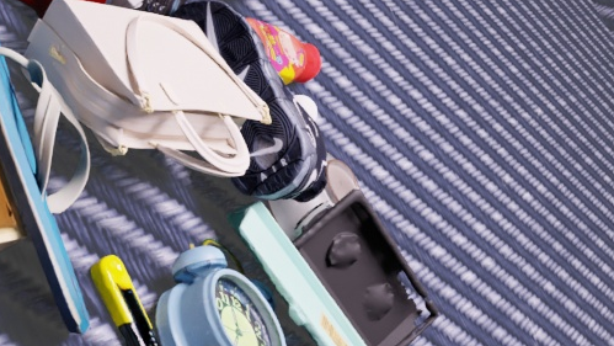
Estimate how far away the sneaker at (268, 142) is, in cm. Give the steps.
Edges: (220, 1), (294, 200)
Real size across the line of sight: about 21.6 cm
Size in pixels = sqrt((294 - 220)^2 + (200 - 1)^2) = 212 px
Focal length: about 1130 px
Depth = focal length * real size / size in pixels = 1130 * 21.6 / 212 = 115.1 cm
